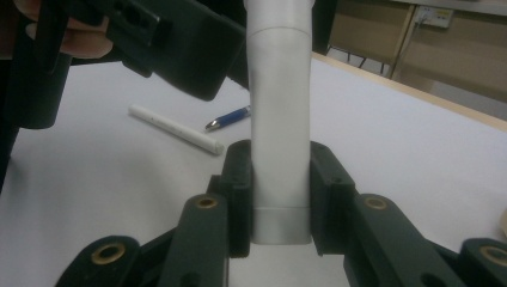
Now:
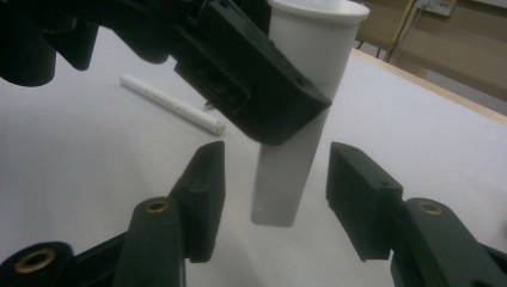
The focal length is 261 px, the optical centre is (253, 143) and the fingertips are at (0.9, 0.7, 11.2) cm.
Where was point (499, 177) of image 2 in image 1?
[495, 180]
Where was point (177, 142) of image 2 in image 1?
[182, 163]
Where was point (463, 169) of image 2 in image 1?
[457, 174]
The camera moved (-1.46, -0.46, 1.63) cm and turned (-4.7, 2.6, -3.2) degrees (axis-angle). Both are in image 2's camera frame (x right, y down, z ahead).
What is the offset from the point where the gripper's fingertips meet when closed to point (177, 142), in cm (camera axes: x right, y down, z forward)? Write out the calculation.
Same point in image 1: (182, 163)
Lens distortion: small
With the camera's turn undone = (182, 163) rotated by (4.7, -2.6, 3.2) degrees = (169, 137)
Shift in x = 169 - 177 = -8 px, too small to triangulate
Estimated depth: about 22.8 cm
Right of the camera = (x - centre x) * depth / focal length = (177 - 253) * 22.8 / 261 = -6.6 cm
Down from the camera = (y - centre y) * depth / focal length = (142 - 143) * 22.8 / 261 = -0.1 cm
From the fingertips = (right, down, depth) - fingertips = (-6.6, -0.1, 22.8) - (0.9, 0.7, 11.2) = (-7.5, -0.8, 11.6) cm
Is that point where the fingertips would close? no
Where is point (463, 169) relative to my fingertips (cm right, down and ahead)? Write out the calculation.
Same point in image 1: (457, 174)
Lens distortion: small
With the camera's turn undone = (457, 174) rotated by (4.7, -2.6, 3.2) degrees = (436, 162)
Shift in x = 436 - 463 = -27 px
Pixels from centre = 436 - 253 = 183 px
Depth = (focal length * move right - pixels from centre * move ahead) / shift = (261 * (-1.46) - 183 * 1.63) / (-27) = (-381.06 - 298.29) / (-27) = -679.35 / (-27) = 25.2 cm
Right of the camera: about 20.6 cm
Down from the camera: about 2.5 cm
From the fingertips = (right, down, depth) - fingertips = (20.6, 2.5, 25.2) - (0.9, 0.7, 11.2) = (19.7, 1.8, 14.0) cm
Is that point where the fingertips would close? no
